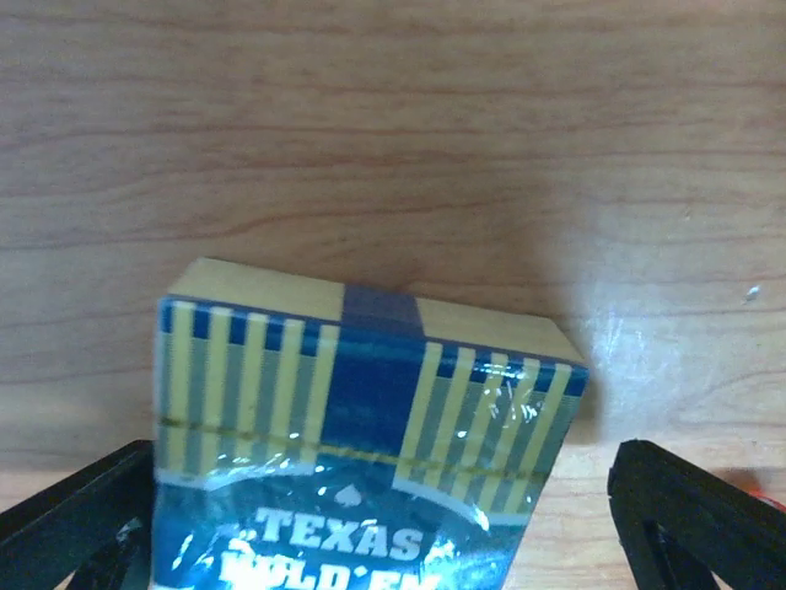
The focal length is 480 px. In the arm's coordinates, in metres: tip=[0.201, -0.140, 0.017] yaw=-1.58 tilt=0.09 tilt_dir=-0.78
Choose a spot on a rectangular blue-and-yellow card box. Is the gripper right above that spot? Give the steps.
Rectangular blue-and-yellow card box: pixel (359, 436)
Where the gripper would land: (391, 470)
Error right in the picture ≈ -0.006 m
Error up in the picture ≈ 0.019 m
Picture right, in the arm's axes = (cos(yaw), sin(yaw)) = (cos(-1.58), sin(-1.58)) = (-0.009, -1.000)
Picture up, in the arm's axes = (-sin(yaw), cos(yaw)) = (1.000, -0.009)
Move = error right · picture right + error up · picture up = -0.006 · (-0.009, -1.000) + 0.019 · (1.000, -0.009) = (0.019, 0.006) m
Goal = tip + move = (0.201, -0.140) + (0.019, 0.006) = (0.220, -0.134) m
Length of the move = √(0.019² + 0.006²) = 0.01992 m
Lined up (within 0.02 m)? 0.01992 < 0.02, so yes
